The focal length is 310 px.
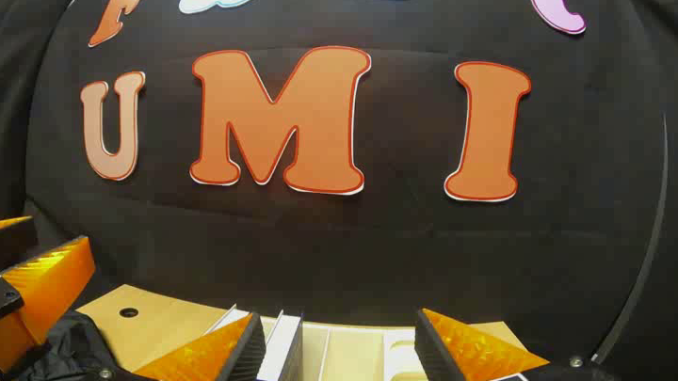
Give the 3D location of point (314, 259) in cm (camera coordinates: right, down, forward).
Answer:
(-5.1, 16.1, 60.9)

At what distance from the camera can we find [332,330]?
1.285 ft

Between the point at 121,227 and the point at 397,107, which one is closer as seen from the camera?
the point at 397,107

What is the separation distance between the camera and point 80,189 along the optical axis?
64.2cm

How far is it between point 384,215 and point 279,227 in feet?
0.693

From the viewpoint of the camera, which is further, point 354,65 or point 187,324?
point 187,324

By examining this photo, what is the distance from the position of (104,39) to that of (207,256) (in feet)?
2.472

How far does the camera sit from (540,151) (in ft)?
1.630

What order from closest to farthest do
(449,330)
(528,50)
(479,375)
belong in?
1. (479,375)
2. (449,330)
3. (528,50)

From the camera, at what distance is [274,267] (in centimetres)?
62.8

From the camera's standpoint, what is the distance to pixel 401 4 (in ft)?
1.518

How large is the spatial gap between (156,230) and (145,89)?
0.388m

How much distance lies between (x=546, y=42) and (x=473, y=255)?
54.1 cm

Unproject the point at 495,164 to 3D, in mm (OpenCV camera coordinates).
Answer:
(293, -56, 509)

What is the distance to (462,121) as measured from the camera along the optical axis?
19.58 inches

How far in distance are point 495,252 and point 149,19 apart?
102.2 cm

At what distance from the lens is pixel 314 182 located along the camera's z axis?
1.824 feet

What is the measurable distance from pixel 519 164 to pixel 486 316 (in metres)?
0.419

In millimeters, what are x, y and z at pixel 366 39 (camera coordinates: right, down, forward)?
(52, -310, 481)

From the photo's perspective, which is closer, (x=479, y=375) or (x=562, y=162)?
(x=479, y=375)

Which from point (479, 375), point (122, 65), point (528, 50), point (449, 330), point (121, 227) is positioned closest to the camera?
point (479, 375)

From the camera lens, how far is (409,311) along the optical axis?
626 millimetres

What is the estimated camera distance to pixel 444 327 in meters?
0.124
